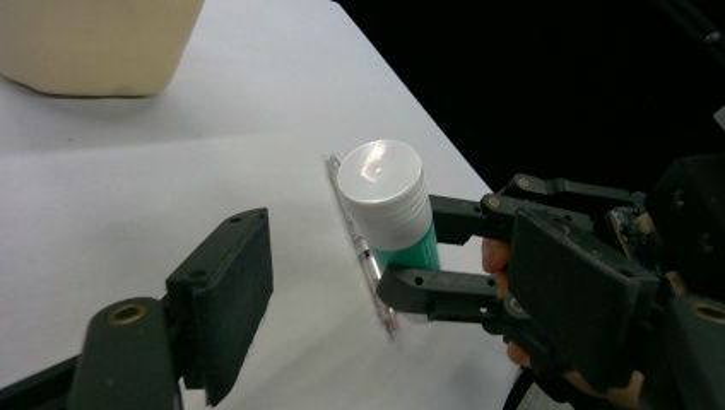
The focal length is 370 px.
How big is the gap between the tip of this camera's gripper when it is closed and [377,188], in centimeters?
1.6

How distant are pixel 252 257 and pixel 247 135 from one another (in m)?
0.205

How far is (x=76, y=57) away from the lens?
0.173 m

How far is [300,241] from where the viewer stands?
24.1cm

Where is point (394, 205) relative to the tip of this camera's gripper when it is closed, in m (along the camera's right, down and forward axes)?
(-0.001, -0.007, -0.008)

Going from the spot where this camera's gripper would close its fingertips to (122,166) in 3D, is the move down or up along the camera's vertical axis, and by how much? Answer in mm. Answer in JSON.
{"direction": "up", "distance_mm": 28}

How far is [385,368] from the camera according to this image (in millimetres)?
223

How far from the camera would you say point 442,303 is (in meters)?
0.131

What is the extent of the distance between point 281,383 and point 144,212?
0.109 m

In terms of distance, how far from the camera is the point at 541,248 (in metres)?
0.088

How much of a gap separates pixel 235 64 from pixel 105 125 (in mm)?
138

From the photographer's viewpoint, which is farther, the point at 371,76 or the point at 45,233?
the point at 371,76

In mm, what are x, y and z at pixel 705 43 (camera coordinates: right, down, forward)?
(676, -319, 728)

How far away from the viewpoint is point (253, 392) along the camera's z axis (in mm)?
169

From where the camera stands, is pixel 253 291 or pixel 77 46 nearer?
pixel 253 291

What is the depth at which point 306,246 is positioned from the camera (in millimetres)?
242

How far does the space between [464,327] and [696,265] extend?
18.3cm

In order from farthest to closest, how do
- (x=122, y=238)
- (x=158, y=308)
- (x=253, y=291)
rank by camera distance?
(x=122, y=238) → (x=253, y=291) → (x=158, y=308)

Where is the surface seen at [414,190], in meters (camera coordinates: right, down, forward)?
(0.015, -0.004, 0.106)

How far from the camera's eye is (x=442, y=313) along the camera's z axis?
0.135 meters

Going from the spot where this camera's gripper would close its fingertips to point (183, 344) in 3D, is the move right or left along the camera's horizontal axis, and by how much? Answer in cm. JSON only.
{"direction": "left", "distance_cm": 4.0}

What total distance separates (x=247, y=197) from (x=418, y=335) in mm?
148

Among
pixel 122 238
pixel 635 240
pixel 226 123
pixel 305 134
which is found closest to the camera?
pixel 635 240

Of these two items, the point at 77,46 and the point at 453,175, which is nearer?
the point at 77,46

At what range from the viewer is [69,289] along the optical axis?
0.487 feet

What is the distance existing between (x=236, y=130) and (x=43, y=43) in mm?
116

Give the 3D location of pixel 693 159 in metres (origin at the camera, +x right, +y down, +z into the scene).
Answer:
(0.123, -0.017, 0.137)
